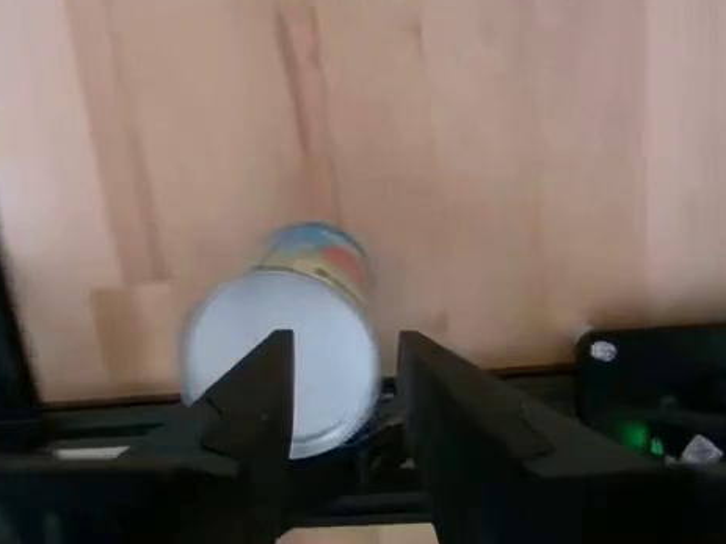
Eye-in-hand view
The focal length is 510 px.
the can at pixel (300, 293) left-right offset (cm)	1.2 to the left
end effector to the can at pixel (300, 293) axial (cm)	5.4
